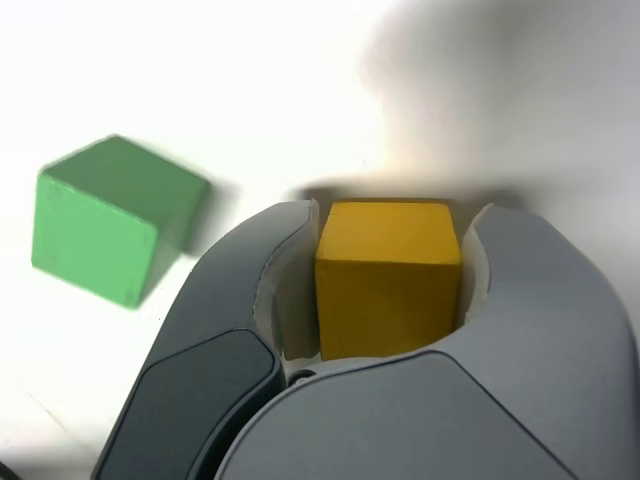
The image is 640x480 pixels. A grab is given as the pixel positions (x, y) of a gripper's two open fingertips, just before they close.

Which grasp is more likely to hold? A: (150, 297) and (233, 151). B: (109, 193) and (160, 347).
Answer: A

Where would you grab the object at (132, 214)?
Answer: [[99, 98], [157, 291]]

